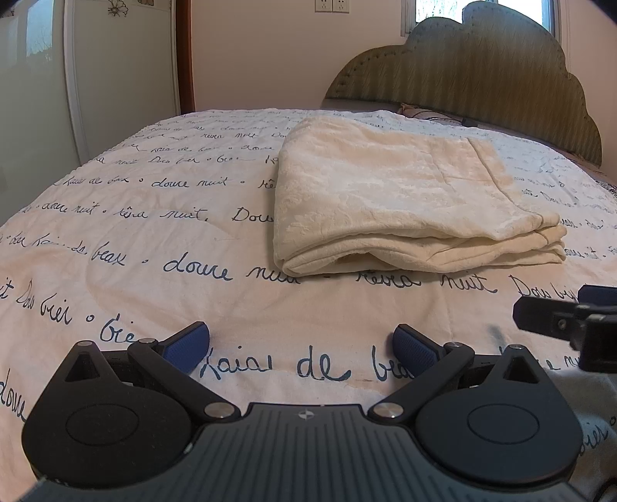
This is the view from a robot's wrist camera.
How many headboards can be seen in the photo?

Just one

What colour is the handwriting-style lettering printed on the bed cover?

Dark blue or black

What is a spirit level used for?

A spirit level is used to check whether a surface is perfectly horizontal or vertical.

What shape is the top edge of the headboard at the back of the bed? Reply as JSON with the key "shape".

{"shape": "scalloped"}

Estimate the distance from the camera to the point at <265, 156>.

around 35.3 centimeters

Let me check the distance from the bedspread @ <154, 239> to the green padded headboard @ <482, 85>.

around 171.7 centimeters

What's the camera depth reading for the point at <542, 287>?

around 16.7 centimeters

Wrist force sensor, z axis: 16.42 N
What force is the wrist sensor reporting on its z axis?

The wrist sensor reports 16.42 N on its z axis.

